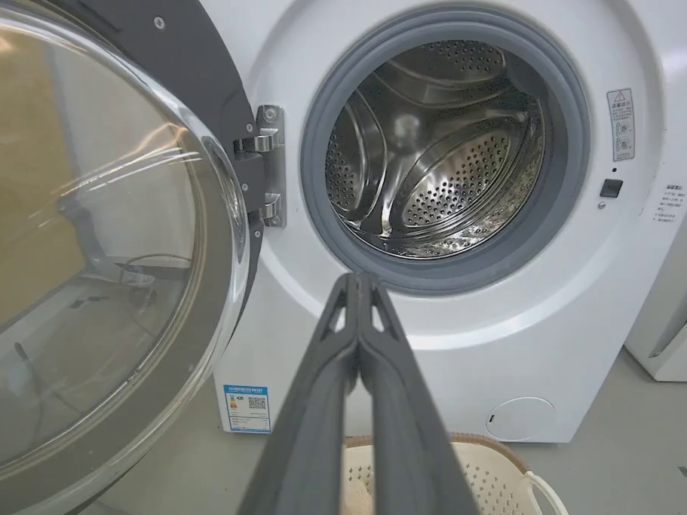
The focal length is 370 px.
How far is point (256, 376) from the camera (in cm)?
55.1
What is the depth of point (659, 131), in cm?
39.2
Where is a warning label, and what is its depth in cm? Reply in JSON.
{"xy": [619, 96], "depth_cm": 38.8}
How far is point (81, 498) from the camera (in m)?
0.242
